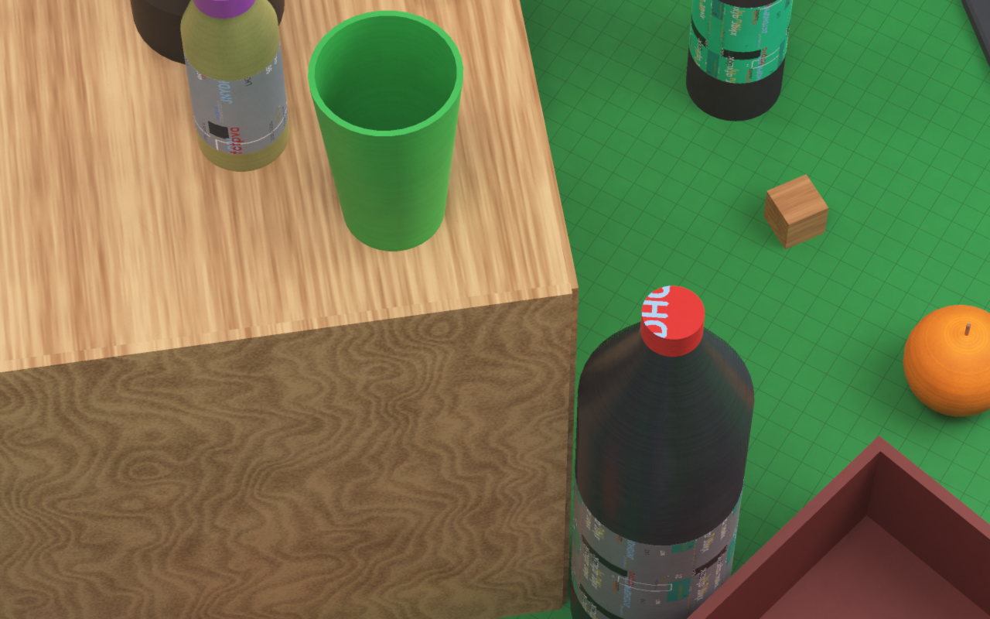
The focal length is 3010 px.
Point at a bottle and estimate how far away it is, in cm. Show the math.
Location: (658, 465)
Opposite edges: (575, 450), (747, 457)
Apparent span = √((747 − 575)² + (457 − 450)²) = 172 px
True span ≈ 8.7 cm
Depth = focal length × true span / apparent span = 3010 × 8.7 / 172 = 152.2 cm
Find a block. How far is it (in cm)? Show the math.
Location: (796, 211)
Opposite edges: (784, 183), (808, 239)
Apparent span = √((808 − 784)² + (239 − 183)²) = 61 px
True span ≈ 3.7 cm
Depth = focal length × true span / apparent span = 3010 × 3.7 / 61 = 182.6 cm
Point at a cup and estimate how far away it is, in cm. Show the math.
Location: (388, 94)
Opposite edges: (325, 147), (458, 112)
Apparent span = √((458 − 325)² + (147 − 112)²) = 138 px
True span ≈ 6.4 cm
Depth = focal length × true span / apparent span = 3010 × 6.4 / 138 = 139.6 cm
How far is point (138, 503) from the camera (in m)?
1.514
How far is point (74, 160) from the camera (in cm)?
145.2
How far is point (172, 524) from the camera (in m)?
1.538
